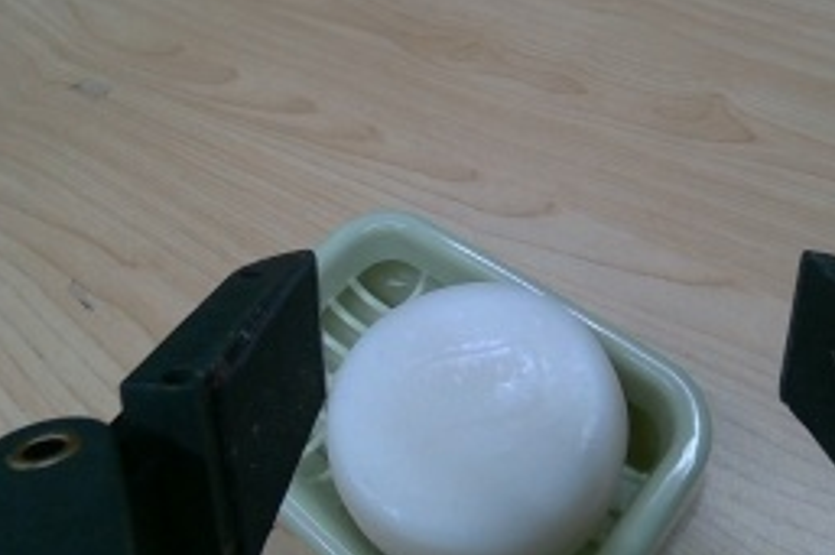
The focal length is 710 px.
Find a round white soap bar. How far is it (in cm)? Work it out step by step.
Pixel: (475, 397)
Opposite edges: (329, 434), (625, 434)
Span in the image = 625 - 329 = 296 px
True span ≈ 6.2 cm
Depth = focal length * true span / span in the image = 710 * 6.2 / 296 = 14.9 cm
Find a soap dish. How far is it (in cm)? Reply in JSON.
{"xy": [388, 258], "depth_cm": 21.2}
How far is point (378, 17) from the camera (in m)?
0.327
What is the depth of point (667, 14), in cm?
29.9
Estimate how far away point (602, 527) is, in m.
0.150
